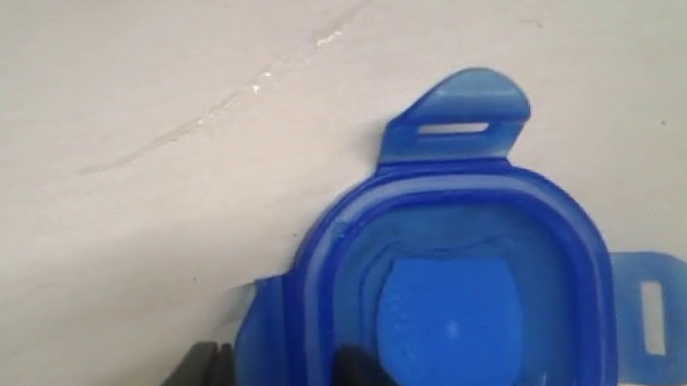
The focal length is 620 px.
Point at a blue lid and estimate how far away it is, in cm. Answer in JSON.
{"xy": [456, 265], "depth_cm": 15.0}
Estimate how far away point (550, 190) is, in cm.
14.9
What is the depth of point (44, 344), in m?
0.138
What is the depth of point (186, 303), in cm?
14.3
